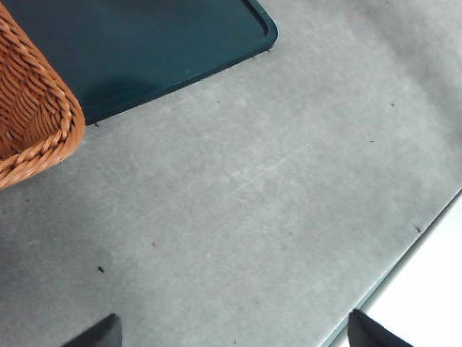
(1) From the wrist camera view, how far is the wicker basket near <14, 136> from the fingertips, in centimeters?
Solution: 26.0 cm
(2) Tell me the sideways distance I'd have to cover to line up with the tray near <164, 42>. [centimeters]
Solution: 6.9 cm left
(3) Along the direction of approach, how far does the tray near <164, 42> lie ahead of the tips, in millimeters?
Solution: 337 mm
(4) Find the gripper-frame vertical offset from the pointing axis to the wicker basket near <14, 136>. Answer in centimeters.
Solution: 2.0 cm up
